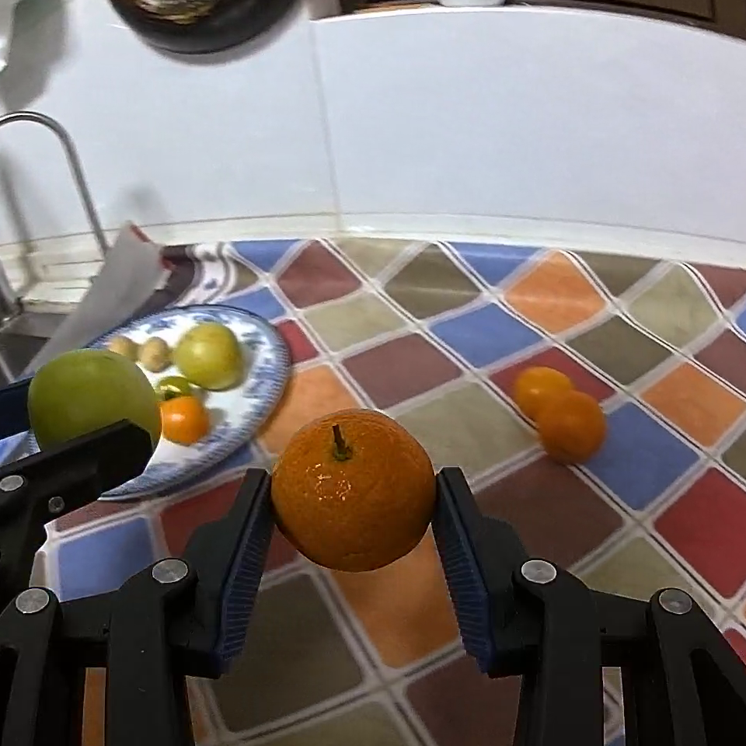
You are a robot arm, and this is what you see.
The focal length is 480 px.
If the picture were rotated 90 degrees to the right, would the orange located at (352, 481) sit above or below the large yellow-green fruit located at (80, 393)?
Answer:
Below
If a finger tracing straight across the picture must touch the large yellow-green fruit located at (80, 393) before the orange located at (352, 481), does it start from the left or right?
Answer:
Left
